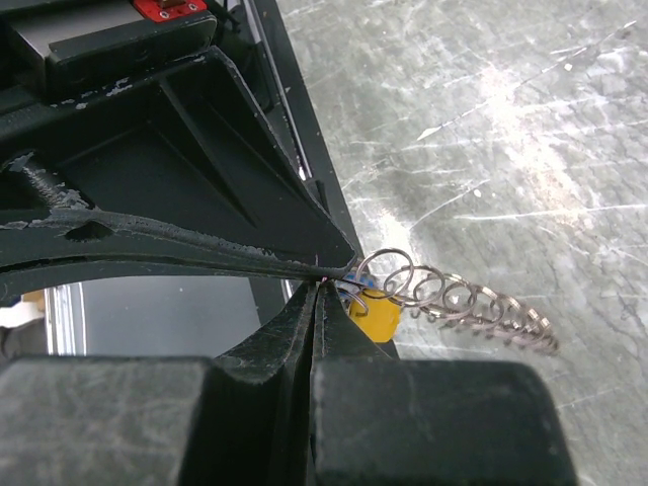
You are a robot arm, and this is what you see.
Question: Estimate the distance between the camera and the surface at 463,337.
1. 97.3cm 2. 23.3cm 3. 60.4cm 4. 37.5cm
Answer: 4

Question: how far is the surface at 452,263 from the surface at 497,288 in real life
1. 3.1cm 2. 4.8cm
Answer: 2

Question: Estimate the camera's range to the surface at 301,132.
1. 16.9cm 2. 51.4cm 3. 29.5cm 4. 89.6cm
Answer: 2

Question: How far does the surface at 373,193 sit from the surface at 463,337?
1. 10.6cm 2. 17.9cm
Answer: 2

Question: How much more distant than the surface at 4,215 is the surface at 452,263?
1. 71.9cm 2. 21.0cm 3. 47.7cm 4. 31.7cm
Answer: 4

